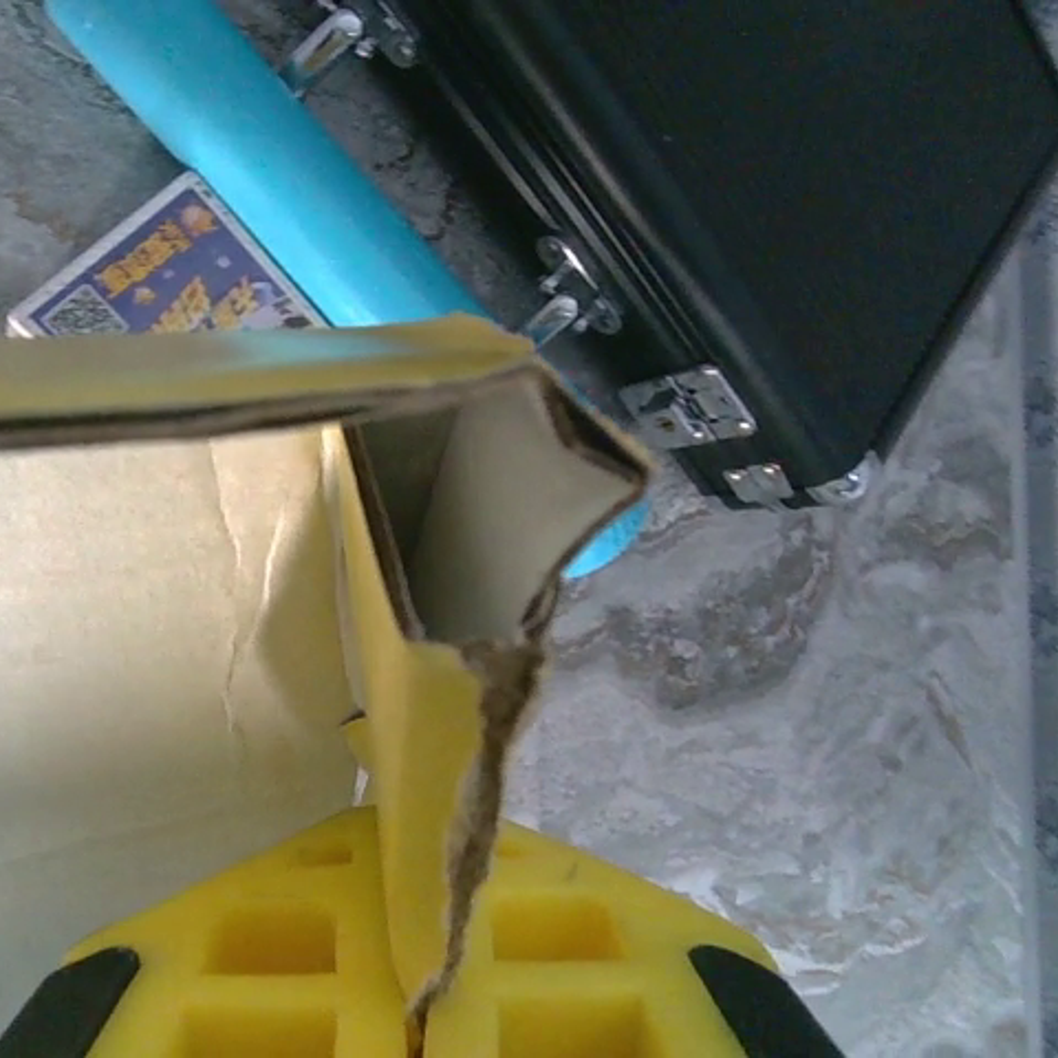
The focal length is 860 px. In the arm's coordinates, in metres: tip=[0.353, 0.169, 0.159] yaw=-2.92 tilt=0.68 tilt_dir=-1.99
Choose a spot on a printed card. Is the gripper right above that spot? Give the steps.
Printed card: pixel (137, 265)
Where the gripper would land: (170, 715)
Offset right in the image ≈ -0.012 m
Offset up in the image ≈ 0.109 m
Image right, in the arm's axes = (cos(yaw), sin(yaw)) = (cos(-2.92), sin(-2.92)) = (-0.976, -0.220)
Image up, in the arm's axes = (-sin(yaw), cos(yaw)) = (0.220, -0.976)
Move = offset right × image right + offset up × image up = -0.012 × (-0.976, -0.220) + 0.109 × (0.220, -0.976) = (0.036, -0.104) m
Target = tip + move = (0.353, 0.169) + (0.036, -0.104) = (0.389, 0.065) m
Length of the move = √(0.036² + (-0.104)²) = 0.110 m
Lined up (within 0.02 m)? 0.110 ≥ 0.02, so no
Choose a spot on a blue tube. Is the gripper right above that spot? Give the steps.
Blue tube: pixel (292, 177)
Where the gripper would land: (170, 715)
Offset right in the image ≈ 0.022 m
Offset up in the image ≈ 0.132 m
Image right, in the arm's axes = (cos(yaw), sin(yaw)) = (cos(-2.92), sin(-2.92)) = (-0.976, -0.220)
Image up, in the arm's axes = (-sin(yaw), cos(yaw)) = (0.220, -0.976)
Move = offset right × image right + offset up × image up = 0.022 × (-0.976, -0.220) + 0.132 × (0.220, -0.976) = (0.008, -0.134) m
Target = tip + move = (0.353, 0.169) + (0.008, -0.134) = (0.361, 0.035) m
Length of the move = √(0.008² + (-0.134)²) = 0.134 m
Lined up (within 0.02 m)? 0.134 ≥ 0.02, so no
